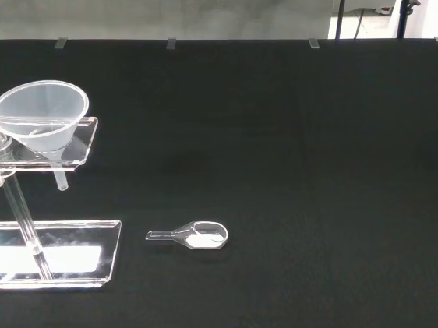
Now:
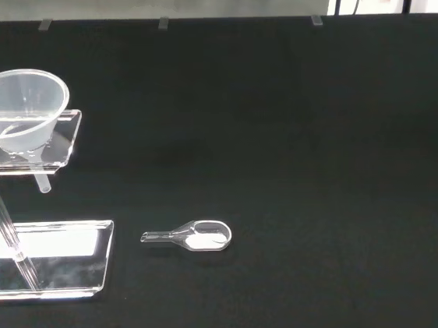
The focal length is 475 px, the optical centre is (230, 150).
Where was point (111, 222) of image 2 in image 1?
[119, 222]
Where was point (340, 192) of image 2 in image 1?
[330, 199]
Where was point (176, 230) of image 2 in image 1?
[178, 229]
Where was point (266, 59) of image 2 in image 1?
[266, 78]
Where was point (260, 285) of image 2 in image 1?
[253, 281]
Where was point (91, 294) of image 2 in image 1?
[99, 284]
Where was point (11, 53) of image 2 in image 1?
[29, 68]
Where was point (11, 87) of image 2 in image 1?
[38, 96]
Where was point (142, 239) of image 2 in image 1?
[146, 237]
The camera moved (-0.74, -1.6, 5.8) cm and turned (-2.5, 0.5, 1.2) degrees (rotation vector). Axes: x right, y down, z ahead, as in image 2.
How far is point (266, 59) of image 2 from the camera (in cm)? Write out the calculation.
Match in image 1: (266, 78)
Lens distortion: small
Without the rotation = (266, 78) rotated by (2.5, -0.5, -1.2) degrees = (260, 56)
Disparity in x = 260 − 266 = -6 px, too small to triangulate
Estimated depth ≈ 85.8 cm
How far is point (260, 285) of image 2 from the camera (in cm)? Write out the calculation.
Match in image 1: (253, 281)
Lens distortion: small
Without the rotation = (253, 281) rotated by (2.5, -0.5, -1.2) degrees = (251, 258)
Disparity in y = 258 − 285 = -27 px
Pixels from centre = 258 − 150 = 108 px
Depth = (focal length × move down − pixels from centre × move ahead) / disparity = (475 × (-1.6) − 108 × 5.8) / (-27) = (-760 − 626.4) / (-27) = -1386.4 / (-27) = 51.3 cm
